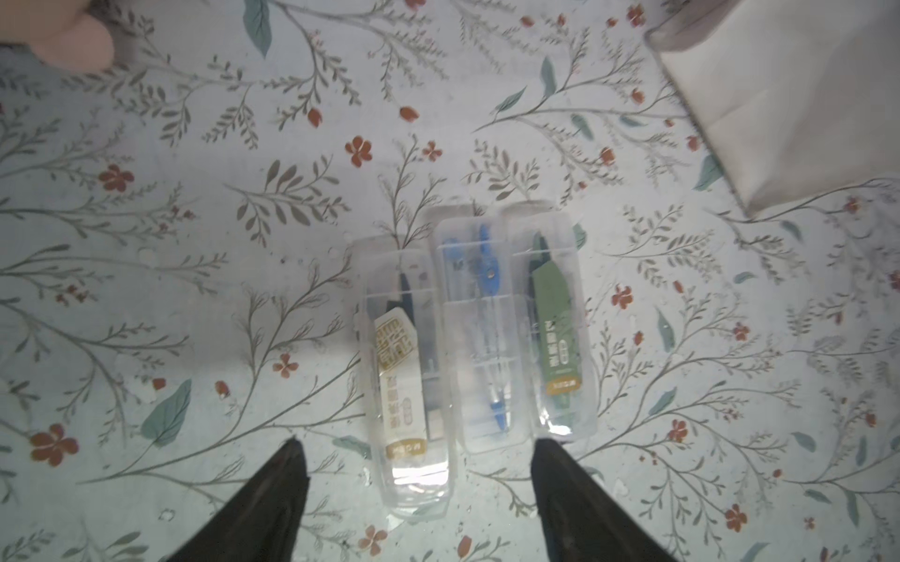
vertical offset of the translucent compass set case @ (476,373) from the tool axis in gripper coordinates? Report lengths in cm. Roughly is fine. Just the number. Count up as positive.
-4

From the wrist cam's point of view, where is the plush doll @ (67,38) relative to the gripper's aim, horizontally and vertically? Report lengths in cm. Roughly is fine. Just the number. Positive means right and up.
[-17, +12]

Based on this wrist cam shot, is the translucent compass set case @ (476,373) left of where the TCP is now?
nope

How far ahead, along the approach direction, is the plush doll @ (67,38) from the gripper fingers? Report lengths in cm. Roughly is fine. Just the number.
12

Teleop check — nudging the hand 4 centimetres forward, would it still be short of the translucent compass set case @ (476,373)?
yep

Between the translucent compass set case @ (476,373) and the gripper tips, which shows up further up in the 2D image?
the translucent compass set case @ (476,373)

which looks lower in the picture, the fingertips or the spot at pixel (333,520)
the spot at pixel (333,520)

